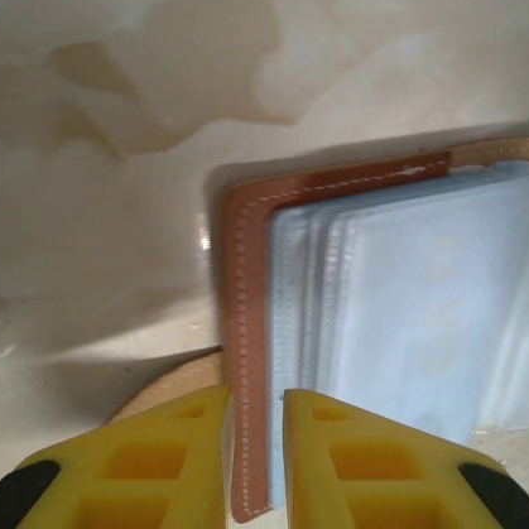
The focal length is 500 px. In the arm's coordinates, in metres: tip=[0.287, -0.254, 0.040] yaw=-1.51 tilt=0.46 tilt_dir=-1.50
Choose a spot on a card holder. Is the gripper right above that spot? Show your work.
Card holder: pixel (245, 302)
Spot straight below the gripper: (212, 339)
Gap right in the image ~ 0.006 m
Gap up in the image ~ 0.011 m
Image right, in the arm's axes = (cos(yaw), sin(yaw)) = (cos(-1.51), sin(-1.51)) = (0.061, -0.998)
Image up, in the arm's axes = (-sin(yaw), cos(yaw)) = (0.998, 0.061)
Move = gap right * image right + gap up * image up = 0.006 * (0.061, -0.998) + 0.011 * (0.998, 0.061) = (0.011, -0.005) m
Goal = tip + move = (0.287, -0.254) + (0.011, -0.005) = (0.298, -0.259) m
Length of the move = sqrt(0.011**2 + (-0.005)**2) = 0.012 m
Lined up (within 0.02 m)? 0.012 < 0.02, so yes
